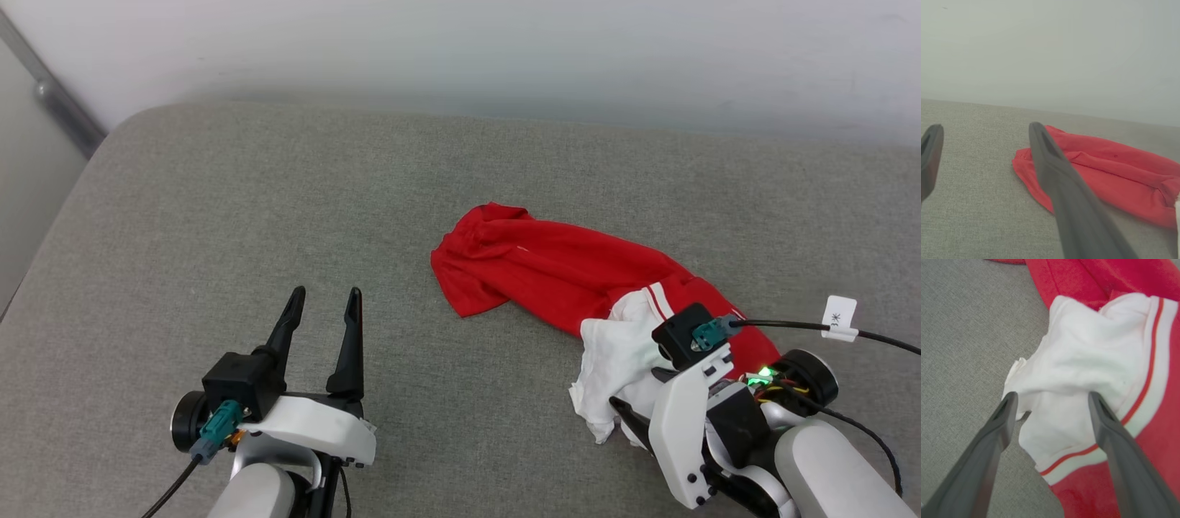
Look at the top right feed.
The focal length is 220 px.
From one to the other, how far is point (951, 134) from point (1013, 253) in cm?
18.7

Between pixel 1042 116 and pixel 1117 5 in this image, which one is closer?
pixel 1042 116

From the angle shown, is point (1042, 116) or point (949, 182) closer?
point (949, 182)

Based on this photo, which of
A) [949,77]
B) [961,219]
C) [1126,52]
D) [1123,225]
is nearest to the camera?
[961,219]

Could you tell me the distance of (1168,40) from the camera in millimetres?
640

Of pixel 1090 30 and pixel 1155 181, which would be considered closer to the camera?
pixel 1155 181

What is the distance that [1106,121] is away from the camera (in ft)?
1.618

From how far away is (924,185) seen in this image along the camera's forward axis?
71 mm

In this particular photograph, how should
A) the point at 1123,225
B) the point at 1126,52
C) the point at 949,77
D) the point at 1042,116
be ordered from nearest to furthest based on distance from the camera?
the point at 1123,225 → the point at 1042,116 → the point at 949,77 → the point at 1126,52

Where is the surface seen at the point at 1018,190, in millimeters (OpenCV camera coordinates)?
(-38, 71, 254)

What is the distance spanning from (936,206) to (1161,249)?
0.774 feet

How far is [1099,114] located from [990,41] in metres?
0.397

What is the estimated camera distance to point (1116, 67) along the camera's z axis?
2.107ft

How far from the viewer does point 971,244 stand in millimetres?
189

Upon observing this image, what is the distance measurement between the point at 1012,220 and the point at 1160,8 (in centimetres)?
62.2

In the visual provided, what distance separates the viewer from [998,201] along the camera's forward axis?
0.234 metres

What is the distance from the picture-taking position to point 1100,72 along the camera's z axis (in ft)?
2.093

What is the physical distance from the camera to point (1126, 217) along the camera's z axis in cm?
27.4

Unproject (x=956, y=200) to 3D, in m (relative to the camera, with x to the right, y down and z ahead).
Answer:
(-0.098, 0.076, 0.217)

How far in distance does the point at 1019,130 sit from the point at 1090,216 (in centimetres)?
30.6

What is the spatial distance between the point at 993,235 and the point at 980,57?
1.475ft

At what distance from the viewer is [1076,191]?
0.239 feet

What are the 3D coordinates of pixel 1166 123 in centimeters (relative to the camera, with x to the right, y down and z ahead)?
(36.8, -2.3, 79.9)
